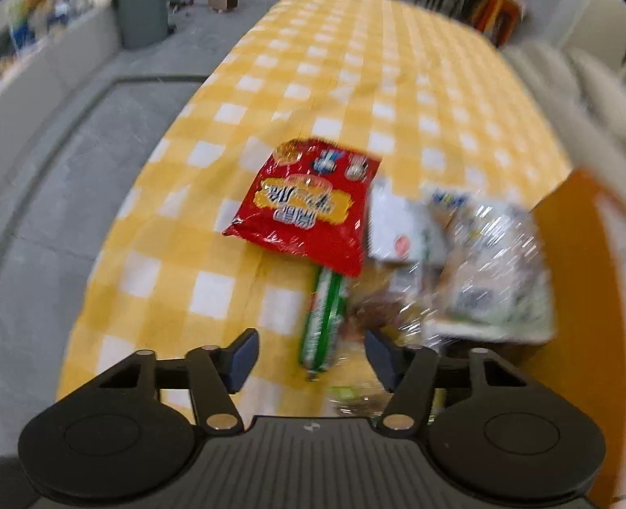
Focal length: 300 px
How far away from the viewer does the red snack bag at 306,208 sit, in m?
I'd say 0.200 metres.

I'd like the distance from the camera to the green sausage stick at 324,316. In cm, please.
Close to 17.6 centimetres.

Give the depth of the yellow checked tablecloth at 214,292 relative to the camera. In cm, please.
Roughly 19.1 centimetres from the viewpoint.

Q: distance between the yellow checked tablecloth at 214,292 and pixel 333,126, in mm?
Looks like 197 millimetres.

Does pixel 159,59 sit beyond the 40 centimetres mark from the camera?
yep

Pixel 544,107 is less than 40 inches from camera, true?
yep

